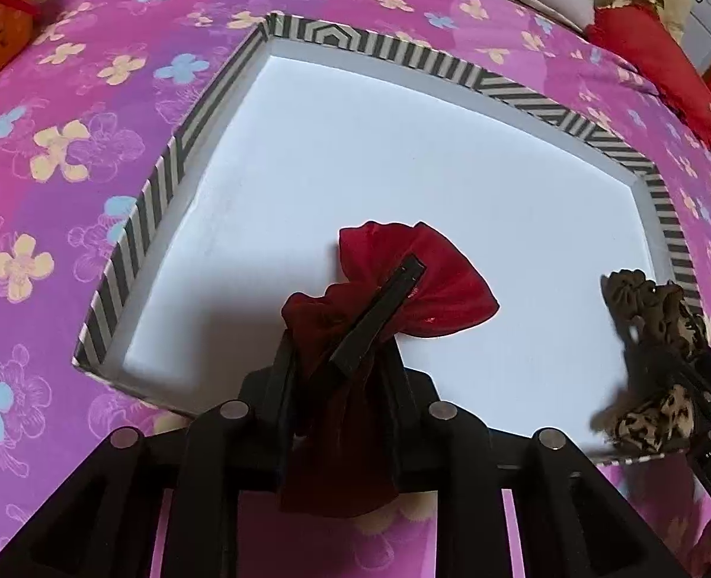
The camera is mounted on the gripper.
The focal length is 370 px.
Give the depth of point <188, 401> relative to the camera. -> It's roughly 13 cm from the lens.
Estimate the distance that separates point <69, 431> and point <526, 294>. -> Close to 23 cm.
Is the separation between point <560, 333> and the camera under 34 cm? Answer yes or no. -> Yes.
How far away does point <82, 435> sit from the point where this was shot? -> About 11 cm.
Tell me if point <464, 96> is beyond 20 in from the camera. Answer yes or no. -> No.
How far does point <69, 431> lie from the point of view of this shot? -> Around 11 cm.
